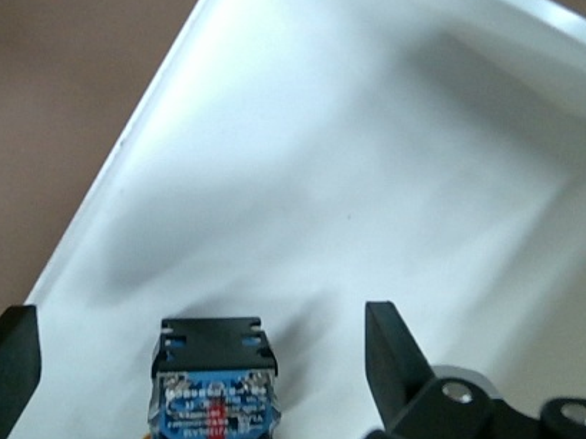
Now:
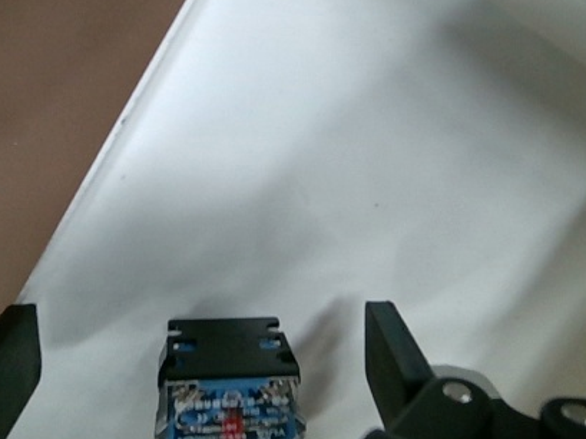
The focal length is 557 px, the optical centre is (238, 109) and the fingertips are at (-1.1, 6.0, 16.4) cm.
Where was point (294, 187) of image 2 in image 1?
[275, 200]
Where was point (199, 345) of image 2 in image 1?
[188, 341]
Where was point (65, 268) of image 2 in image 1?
[68, 272]
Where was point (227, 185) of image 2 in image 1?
[215, 199]
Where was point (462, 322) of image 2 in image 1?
[429, 318]
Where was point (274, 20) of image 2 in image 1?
[257, 51]
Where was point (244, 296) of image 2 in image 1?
[230, 298]
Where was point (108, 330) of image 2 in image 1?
[107, 327]
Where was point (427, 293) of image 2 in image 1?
[397, 293]
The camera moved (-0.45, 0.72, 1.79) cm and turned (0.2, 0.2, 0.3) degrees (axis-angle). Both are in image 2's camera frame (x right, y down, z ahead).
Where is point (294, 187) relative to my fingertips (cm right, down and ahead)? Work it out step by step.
Match in image 1: (275, 200)
Lens distortion: small
Without the rotation = (275, 200) rotated by (-0.2, -0.2, -0.3) degrees = (274, 202)
Shift in x = 274 − 294 = -20 px
Pixels from centre = 274 − 238 = 36 px
Depth = (focal length × move right − pixels from centre × move ahead) / shift = (557 × (-0.45) − 36 × 1.79) / (-20) = (-250.65 − 64.44) / (-20) = -315.09 / (-20) = 15.8 cm
Right of the camera = (x − centre x) × depth / focal length = (294 − 238) × 15.8 / 557 = 1.6 cm
Down from the camera = (y − centre y) × depth / focal length = (187 − 109) × 15.8 / 557 = 2.2 cm
Offset = (right, down, depth) − fingertips = (1.6, 2.2, 15.8) − (-1.1, 6.0, 16.4) = (2.7, -3.8, -0.6) cm
Is that point where the fingertips would close? no
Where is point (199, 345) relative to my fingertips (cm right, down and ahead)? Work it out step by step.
Match in image 1: (188, 341)
Lens distortion: small, but the point shifts too little to triangulate reliably
Estimated depth ≈ 14.8 cm
Right of the camera = (x − centre x) × depth / focal length = (199 − 238) × 14.8 / 557 = -1.0 cm
Down from the camera = (y − centre y) × depth / focal length = (345 − 109) × 14.8 / 557 = 6.3 cm
Offset = (right, down, depth) − fingertips = (-1.0, 6.3, 14.8) − (-1.1, 6.0, 16.4) = (0.1, 0.3, -1.6) cm
Is that point where the fingertips would close? yes
